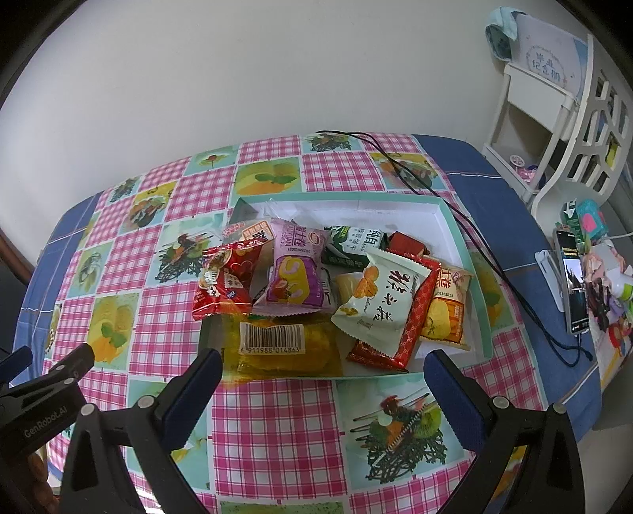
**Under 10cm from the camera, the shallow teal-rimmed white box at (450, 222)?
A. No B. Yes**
A

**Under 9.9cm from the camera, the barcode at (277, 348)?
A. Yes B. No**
B

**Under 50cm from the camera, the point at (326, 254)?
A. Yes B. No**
A

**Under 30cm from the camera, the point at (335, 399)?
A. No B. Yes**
B

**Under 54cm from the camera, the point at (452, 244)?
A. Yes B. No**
A

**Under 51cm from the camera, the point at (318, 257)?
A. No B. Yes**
B

